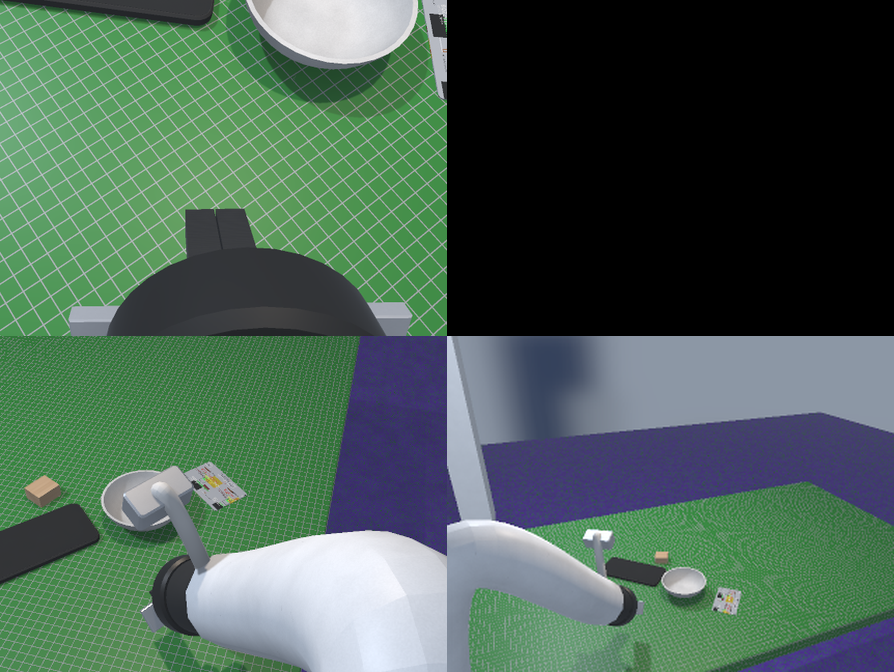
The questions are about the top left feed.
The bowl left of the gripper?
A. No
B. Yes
A
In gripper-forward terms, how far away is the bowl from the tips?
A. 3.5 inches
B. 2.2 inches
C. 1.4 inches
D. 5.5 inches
D
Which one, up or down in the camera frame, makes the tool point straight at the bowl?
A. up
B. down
A
